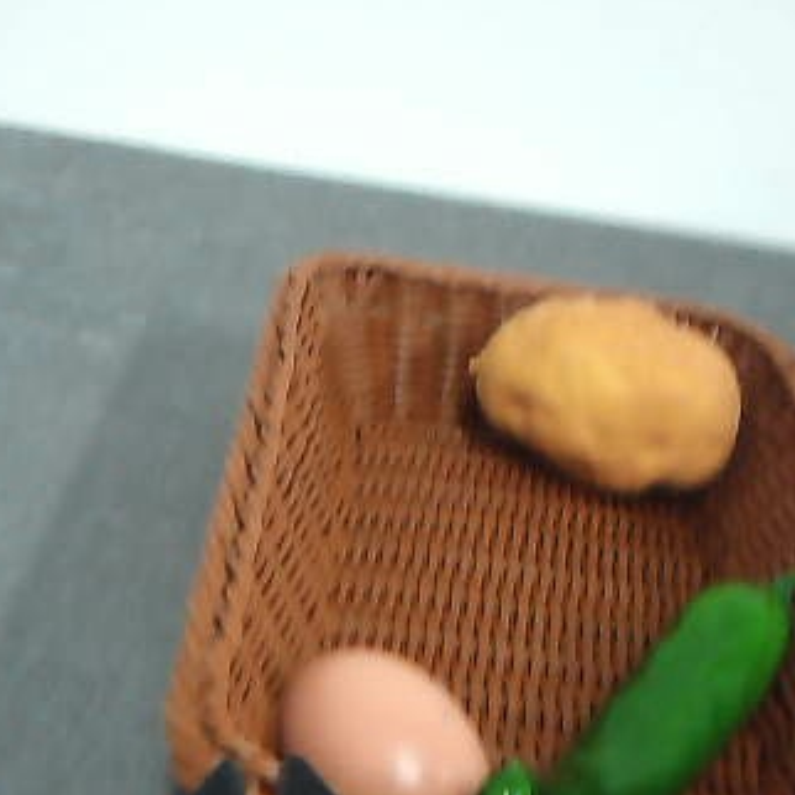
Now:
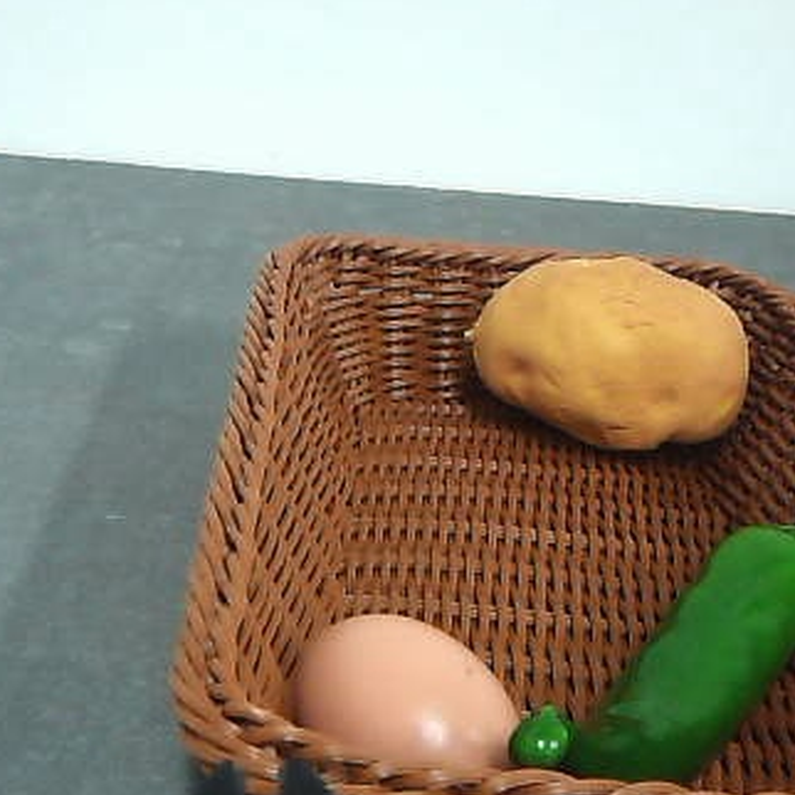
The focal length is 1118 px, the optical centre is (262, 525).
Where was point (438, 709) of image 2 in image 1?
[413, 749]
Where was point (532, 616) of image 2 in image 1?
[510, 652]
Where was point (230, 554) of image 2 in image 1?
[229, 583]
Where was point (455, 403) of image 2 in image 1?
[455, 425]
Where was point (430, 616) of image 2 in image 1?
[414, 645]
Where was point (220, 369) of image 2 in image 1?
[231, 371]
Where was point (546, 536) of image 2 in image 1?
[531, 572]
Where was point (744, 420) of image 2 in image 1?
[729, 470]
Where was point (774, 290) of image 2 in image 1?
[771, 341]
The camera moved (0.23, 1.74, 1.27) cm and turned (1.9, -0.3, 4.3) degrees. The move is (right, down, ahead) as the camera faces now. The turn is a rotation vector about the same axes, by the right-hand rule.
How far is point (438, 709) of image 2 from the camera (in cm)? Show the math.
Same point in image 1: (413, 749)
Lens distortion: small
Without the rotation = (413, 749) rotated by (-1.9, 0.3, -4.3) degrees = (438, 776)
Parallax in y = 776 - 709 = 67 px
Pixels from centre = 776 - 525 = 251 px
Depth = (focal length × move down - pixels from centre × move ahead) / parallax = (1118 × 1.74 - 251 × 1.27) / 67 = (1945.32 - 318.77) / 67 = 1626.55 / 67 = 24.3 cm
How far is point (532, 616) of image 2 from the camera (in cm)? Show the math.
Same point in image 1: (510, 652)
Lens distortion: small
Without the rotation = (510, 652) rotated by (-1.9, 0.3, -4.3) degrees = (527, 671)
Parallax in y = 671 - 616 = 55 px
Pixels from centre = 671 - 525 = 146 px
Depth = (focal length × move down - pixels from centre × move ahead) / parallax = (1118 × 1.74 - 146 × 1.27) / 55 = (1945.32 - 185.42) / 55 = 1759.9 / 55 = 32.0 cm
